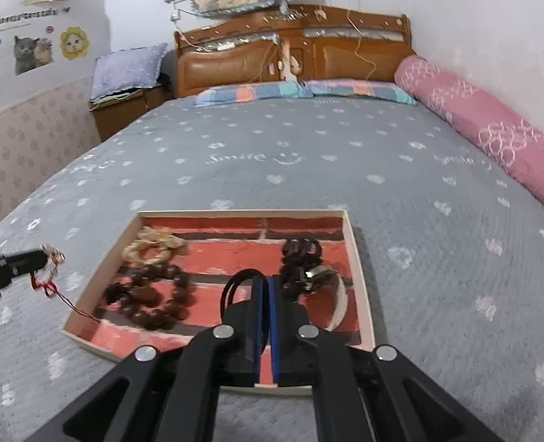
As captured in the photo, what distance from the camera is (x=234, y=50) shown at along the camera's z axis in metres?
1.498

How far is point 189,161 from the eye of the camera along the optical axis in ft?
2.060

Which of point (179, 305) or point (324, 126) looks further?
point (324, 126)

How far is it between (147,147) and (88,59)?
1639mm

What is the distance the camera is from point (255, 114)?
3.264ft

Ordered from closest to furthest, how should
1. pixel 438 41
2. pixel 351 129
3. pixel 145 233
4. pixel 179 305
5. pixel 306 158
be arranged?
pixel 179 305 → pixel 145 233 → pixel 306 158 → pixel 351 129 → pixel 438 41

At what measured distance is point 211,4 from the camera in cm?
129.4

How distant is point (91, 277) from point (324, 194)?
15.72 inches

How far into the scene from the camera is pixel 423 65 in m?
1.094

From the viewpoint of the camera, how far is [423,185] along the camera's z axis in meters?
0.444

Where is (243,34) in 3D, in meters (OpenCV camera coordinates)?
(-0.199, -1.377, 1.486)

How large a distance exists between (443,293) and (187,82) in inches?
77.01

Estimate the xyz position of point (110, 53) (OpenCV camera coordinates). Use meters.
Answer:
(-1.363, -1.419, 1.449)

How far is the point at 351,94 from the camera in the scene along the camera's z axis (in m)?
1.217

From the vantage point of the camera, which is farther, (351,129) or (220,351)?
(351,129)

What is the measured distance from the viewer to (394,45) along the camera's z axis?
1.321 m

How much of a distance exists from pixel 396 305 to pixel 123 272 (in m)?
0.361
